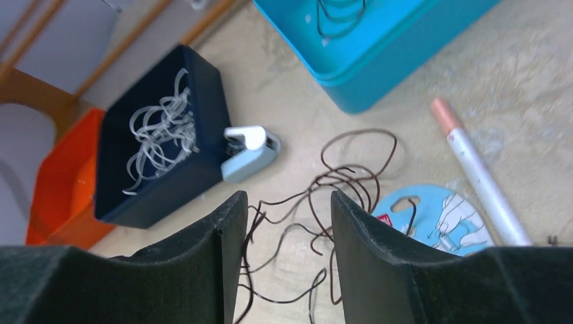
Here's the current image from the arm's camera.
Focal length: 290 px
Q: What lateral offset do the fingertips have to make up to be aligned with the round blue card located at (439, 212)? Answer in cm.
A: 10.5 cm right
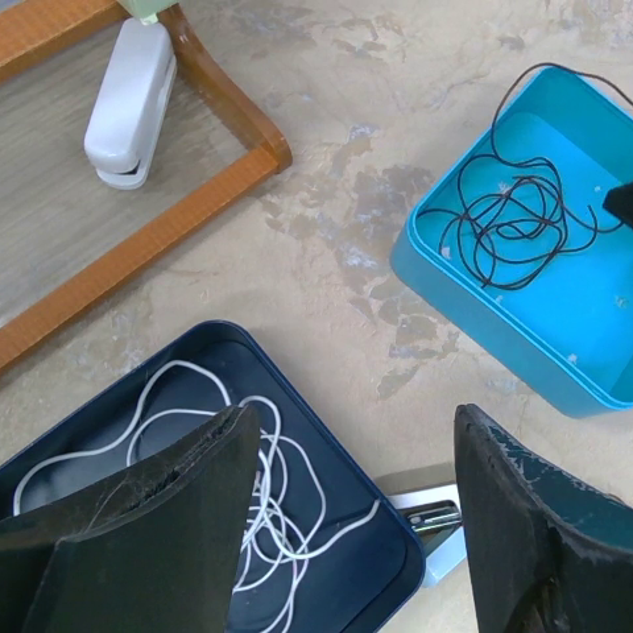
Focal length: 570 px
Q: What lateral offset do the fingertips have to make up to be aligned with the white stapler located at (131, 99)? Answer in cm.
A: 14.3 cm left
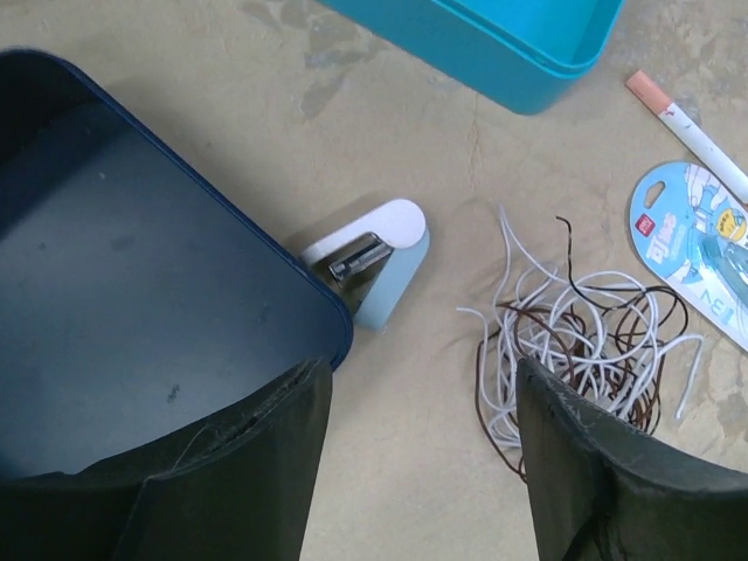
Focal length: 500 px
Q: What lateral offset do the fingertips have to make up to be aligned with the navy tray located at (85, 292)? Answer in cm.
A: 17.3 cm left
